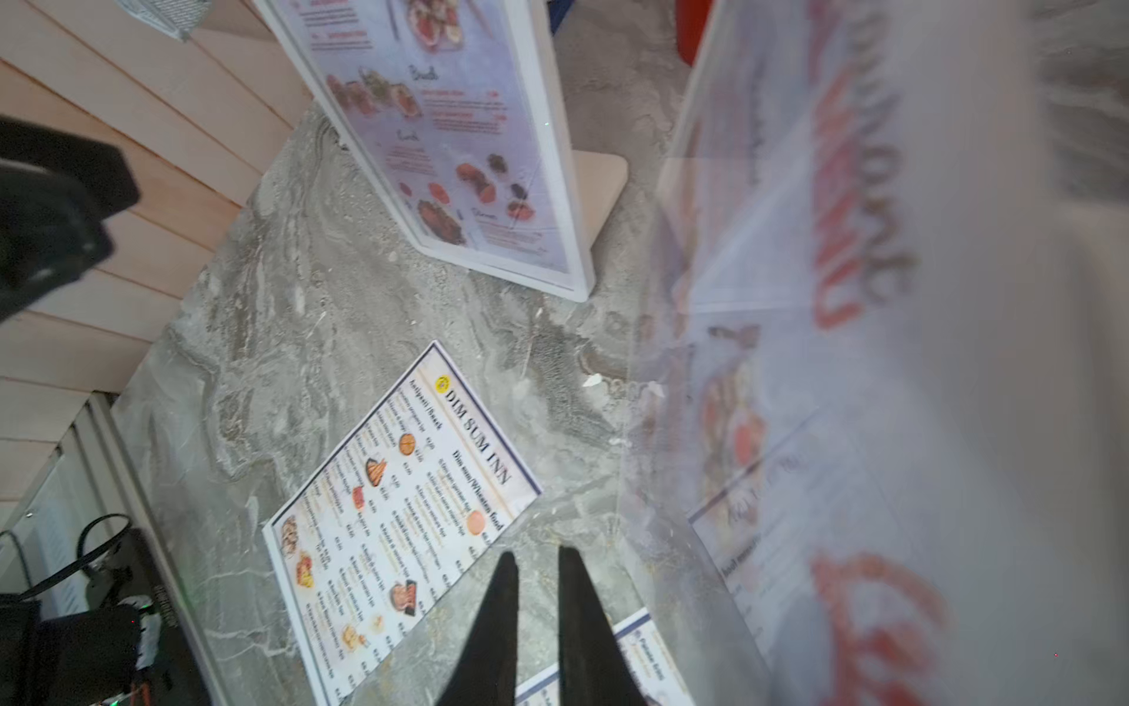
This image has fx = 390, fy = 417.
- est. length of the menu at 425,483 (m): 0.21
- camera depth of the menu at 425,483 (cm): 29
